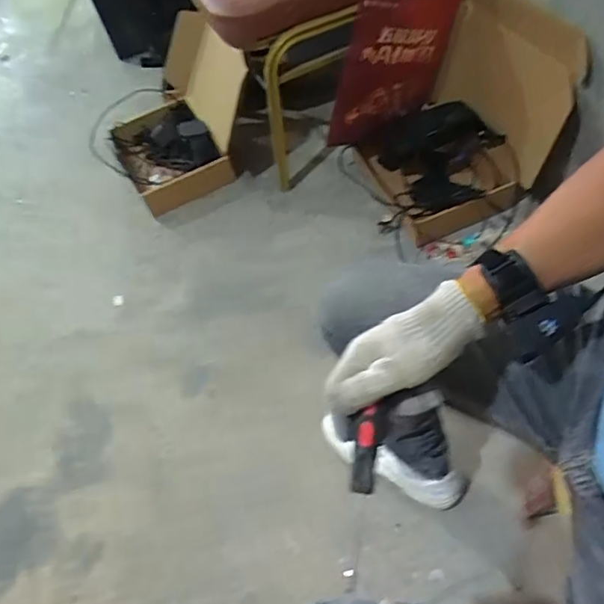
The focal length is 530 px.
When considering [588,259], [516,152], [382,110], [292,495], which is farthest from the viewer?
[382,110]

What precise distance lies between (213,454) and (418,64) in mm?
969

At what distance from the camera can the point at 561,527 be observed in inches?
33.65

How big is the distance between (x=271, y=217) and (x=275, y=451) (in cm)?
59.5

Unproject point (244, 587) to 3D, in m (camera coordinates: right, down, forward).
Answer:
(-0.095, 0.470, 0.884)

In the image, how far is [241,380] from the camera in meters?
1.123

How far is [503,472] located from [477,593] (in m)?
0.198

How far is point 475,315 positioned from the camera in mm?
452

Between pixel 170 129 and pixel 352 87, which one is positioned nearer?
pixel 352 87

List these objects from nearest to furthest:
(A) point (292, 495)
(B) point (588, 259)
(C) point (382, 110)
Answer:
(B) point (588, 259) → (A) point (292, 495) → (C) point (382, 110)

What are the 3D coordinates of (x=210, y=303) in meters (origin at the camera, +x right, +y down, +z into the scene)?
(-0.211, 0.004, 1.231)

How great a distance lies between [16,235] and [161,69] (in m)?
0.560

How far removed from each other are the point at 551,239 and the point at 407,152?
0.966 metres

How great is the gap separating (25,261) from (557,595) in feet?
4.299

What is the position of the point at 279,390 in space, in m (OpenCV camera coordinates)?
(-0.044, 0.177, 1.065)

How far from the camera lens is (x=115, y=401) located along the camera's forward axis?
115.7 centimetres

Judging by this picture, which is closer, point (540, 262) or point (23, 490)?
point (540, 262)

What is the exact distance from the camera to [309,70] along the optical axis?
3.802ft

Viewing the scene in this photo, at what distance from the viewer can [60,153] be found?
1.446 metres

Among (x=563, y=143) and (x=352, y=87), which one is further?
(x=352, y=87)

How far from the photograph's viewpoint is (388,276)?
119.9 cm

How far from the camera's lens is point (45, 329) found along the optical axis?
1242mm

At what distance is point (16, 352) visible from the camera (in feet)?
4.109
